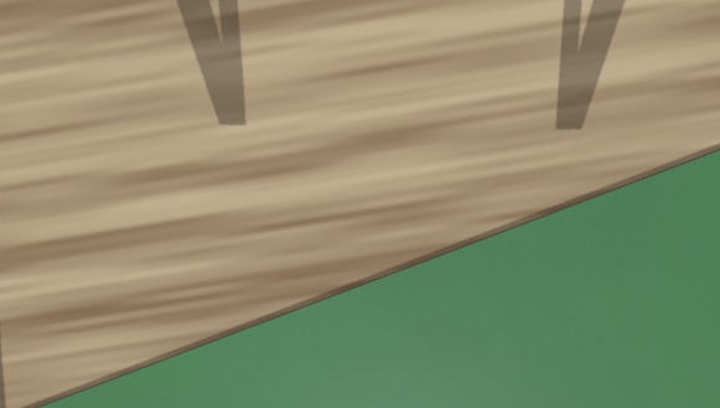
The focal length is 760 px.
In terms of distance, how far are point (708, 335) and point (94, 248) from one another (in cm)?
11.7

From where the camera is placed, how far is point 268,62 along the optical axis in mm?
134

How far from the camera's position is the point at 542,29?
13.0cm

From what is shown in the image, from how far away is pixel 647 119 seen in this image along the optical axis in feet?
0.43

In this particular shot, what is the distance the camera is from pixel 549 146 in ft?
0.44

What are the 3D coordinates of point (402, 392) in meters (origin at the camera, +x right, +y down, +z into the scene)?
(0.008, 0.037, 0.147)

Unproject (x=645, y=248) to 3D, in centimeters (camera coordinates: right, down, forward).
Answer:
(5.3, 0.8, 13.7)

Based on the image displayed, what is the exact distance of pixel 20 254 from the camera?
0.477ft

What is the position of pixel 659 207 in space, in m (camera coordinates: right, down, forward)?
(0.055, 0.001, 0.135)

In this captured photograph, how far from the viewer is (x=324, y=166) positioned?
138 millimetres

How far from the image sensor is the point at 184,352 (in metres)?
0.15

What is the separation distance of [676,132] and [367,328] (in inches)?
2.65

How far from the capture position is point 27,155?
14.1 centimetres

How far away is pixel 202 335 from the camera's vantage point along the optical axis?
0.483ft
